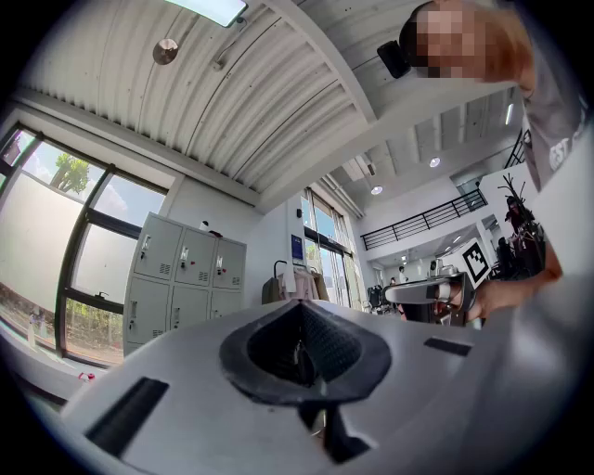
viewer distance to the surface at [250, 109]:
1.064 metres.
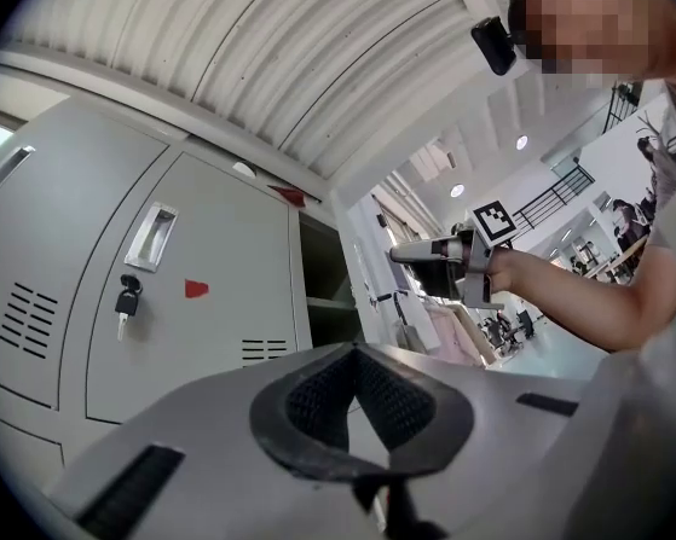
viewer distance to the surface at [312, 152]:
1.290 metres.
